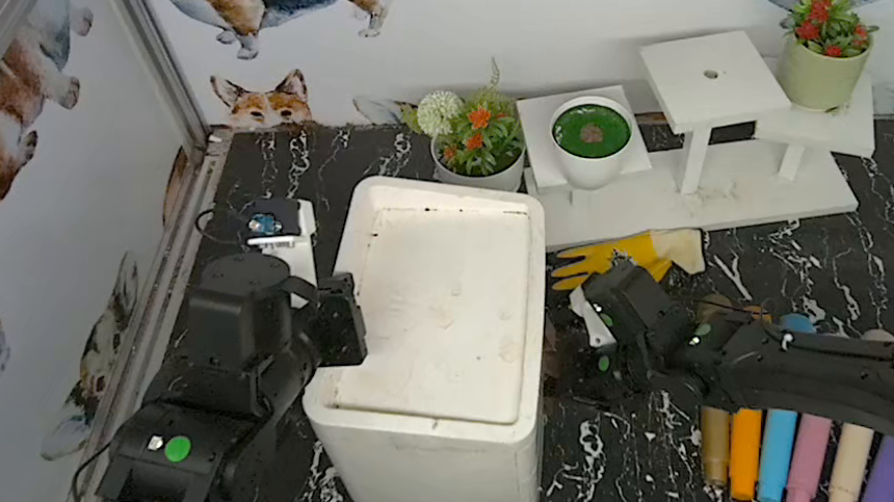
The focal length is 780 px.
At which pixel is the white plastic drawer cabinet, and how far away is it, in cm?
(439, 429), 64.8 cm
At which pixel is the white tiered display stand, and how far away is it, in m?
(746, 155), 1.165 m
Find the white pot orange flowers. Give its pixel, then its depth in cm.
(477, 135), 98.1 cm
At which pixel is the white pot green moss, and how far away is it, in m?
(592, 134), 0.914 m
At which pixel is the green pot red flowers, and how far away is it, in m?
(825, 47), 0.975 m
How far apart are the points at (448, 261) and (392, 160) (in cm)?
45.4
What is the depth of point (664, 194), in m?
1.137
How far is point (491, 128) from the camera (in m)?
0.985
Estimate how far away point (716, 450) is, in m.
0.883
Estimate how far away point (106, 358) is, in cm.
100.9
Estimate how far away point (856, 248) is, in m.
1.087
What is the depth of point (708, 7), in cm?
111.0
